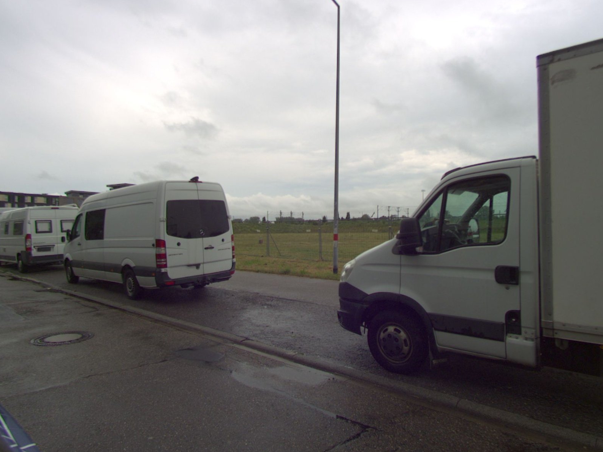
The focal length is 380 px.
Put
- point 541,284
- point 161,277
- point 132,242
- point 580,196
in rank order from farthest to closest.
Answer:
1. point 132,242
2. point 161,277
3. point 541,284
4. point 580,196

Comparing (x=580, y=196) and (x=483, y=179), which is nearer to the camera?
(x=580, y=196)

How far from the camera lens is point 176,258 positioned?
780cm

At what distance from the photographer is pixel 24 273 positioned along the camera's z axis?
14.3 m

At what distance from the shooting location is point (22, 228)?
13919mm

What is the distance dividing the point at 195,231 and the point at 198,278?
97cm

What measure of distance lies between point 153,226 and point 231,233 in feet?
6.04

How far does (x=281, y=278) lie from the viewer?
11709mm

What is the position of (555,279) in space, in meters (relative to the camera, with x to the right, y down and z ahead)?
(2.01, 0.41, 3.03)

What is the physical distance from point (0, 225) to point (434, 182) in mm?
18702

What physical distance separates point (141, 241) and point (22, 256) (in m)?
9.19

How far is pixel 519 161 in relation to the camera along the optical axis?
133 inches

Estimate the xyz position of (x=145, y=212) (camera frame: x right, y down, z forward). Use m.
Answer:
(-3.34, -0.28, 8.06)

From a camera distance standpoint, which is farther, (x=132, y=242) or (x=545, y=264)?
(x=132, y=242)

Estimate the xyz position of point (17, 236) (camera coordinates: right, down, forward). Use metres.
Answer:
(-10.81, 0.38, 14.29)

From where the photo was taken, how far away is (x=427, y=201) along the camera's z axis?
12.8 ft

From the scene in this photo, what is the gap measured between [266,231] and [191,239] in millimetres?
11349

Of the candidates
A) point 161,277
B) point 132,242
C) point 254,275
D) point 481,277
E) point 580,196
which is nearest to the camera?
point 580,196

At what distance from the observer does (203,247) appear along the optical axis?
8.23 m

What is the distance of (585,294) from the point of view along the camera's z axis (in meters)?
2.89

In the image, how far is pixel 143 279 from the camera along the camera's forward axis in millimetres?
7994

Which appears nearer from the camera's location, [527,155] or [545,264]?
[545,264]

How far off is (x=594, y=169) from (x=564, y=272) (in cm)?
79
